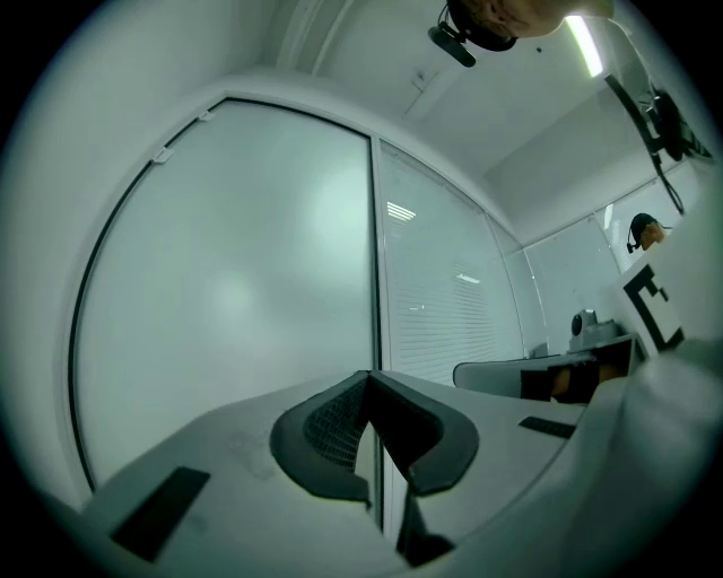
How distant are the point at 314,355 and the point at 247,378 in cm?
16.3

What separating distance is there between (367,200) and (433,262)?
0.38 m

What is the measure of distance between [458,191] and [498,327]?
42.51 inches

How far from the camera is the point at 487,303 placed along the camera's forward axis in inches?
33.57

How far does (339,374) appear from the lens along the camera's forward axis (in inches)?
15.87

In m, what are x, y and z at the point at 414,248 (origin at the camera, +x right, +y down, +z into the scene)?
(0.196, -0.159, 0.666)

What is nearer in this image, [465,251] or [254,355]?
[254,355]

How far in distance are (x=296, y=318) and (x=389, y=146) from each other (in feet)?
3.70

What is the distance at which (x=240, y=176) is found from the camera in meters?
0.42

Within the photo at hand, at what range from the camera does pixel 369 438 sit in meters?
0.37

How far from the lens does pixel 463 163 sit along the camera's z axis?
63.77 inches

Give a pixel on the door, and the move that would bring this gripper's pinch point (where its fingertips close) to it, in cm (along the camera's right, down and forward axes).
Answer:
(227, 272), offset (-34.0, -9.1, 23.6)

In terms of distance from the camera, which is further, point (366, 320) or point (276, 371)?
point (366, 320)

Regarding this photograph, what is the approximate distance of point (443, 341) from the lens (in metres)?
0.60

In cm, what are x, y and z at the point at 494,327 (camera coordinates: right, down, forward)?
(73.1, 22.7, 82.3)

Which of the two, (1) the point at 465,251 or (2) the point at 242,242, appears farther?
(1) the point at 465,251

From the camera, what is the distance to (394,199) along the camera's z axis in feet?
2.34

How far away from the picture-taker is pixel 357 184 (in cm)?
64.4
